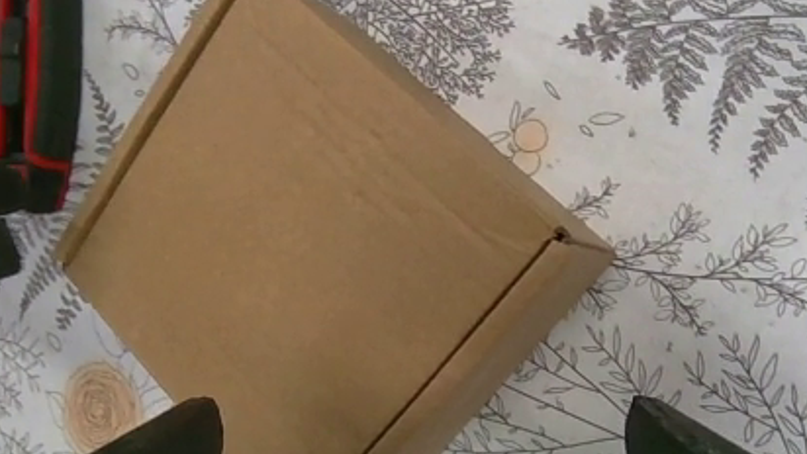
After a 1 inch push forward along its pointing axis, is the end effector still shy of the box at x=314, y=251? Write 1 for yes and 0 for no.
1
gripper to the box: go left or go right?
Left.
